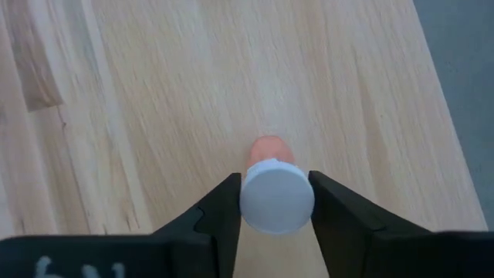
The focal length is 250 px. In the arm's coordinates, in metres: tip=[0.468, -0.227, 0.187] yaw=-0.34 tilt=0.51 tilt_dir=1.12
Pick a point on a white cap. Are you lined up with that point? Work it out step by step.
White cap: at (276, 193)
Going straight down, the gripper lands at: (274, 183)
Error right in the picture ≈ -0.003 m
Error up in the picture ≈ -0.003 m
Picture right, in the arm's axes = (cos(yaw), sin(yaw)) = (cos(-0.34), sin(-0.34)) = (0.943, -0.333)
Picture up, in the arm's axes = (-sin(yaw), cos(yaw)) = (0.333, 0.943)
Move = error right × picture right + error up × picture up = -0.003 × (0.943, -0.333) + (-0.003) × (0.333, 0.943) = (-0.004, -0.002) m
Target = tip + move = (0.468, -0.227) + (-0.004, -0.002) = (0.464, -0.229) m
Length of the move = √((-0.004)² + (-0.002)²) = 0.004 m
Lined up (within 0.02 m)? 0.004 < 0.02, so yes
